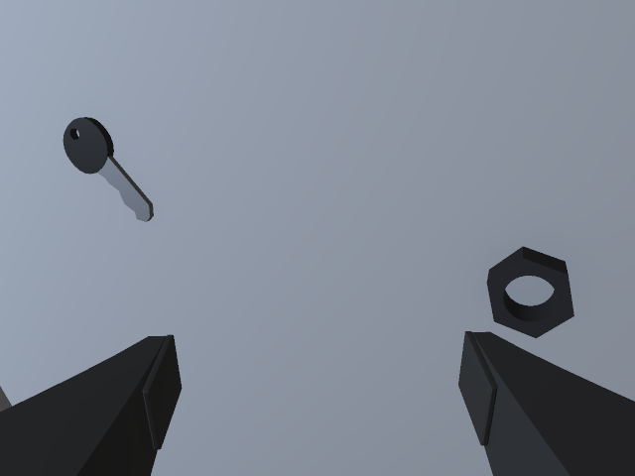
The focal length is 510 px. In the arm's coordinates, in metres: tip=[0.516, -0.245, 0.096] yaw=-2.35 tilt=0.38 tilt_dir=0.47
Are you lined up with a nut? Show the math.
Nut: pixel (530, 314)
Spot straight below the gripper: (393, 254)
Offset right in the picture ≈ 0.039 m
Offset up in the picture ≈ -0.011 m
Picture right, in the arm's axes = (cos(yaw), sin(yaw)) = (cos(-2.35), sin(-2.35)) = (-0.703, -0.711)
Picture up, in the arm's axes = (-sin(yaw), cos(yaw)) = (0.711, -0.703)
Move = offset right * picture right + offset up * picture up = 0.039 * (-0.703, -0.711) + (-0.011) * (0.711, -0.703) = (-0.035, -0.020) m
New position = tip + move = (0.516, -0.245) + (-0.035, -0.020) = (0.481, -0.265) m
Distance to move = sqrt((-0.035)^2 + (-0.020)^2) = 0.040 m
Lined up (within 0.02 m)? 0.040 >= 0.02, so no
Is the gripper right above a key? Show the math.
Key: pixel (102, 162)
Spot straight below the gripper: (393, 254)
Offset right in the picture ≈ -0.101 m
Offset up in the picture ≈ 0.023 m
Picture right, in the arm's axes = (cos(yaw), sin(yaw)) = (cos(-2.35), sin(-2.35)) = (-0.703, -0.711)
Picture up, in the arm's axes = (-sin(yaw), cos(yaw)) = (0.711, -0.703)
Move = offset right * picture right + offset up * picture up = -0.101 * (-0.703, -0.711) + 0.023 * (0.711, -0.703) = (0.087, 0.056) m
New position = tip + move = (0.516, -0.245) + (0.087, 0.056) = (0.603, -0.189) m
Distance to move = sqrt(0.087^2 + 0.056^2) = 0.103 m
Lined up (within 0.02 m)? 0.103 >= 0.02, so no
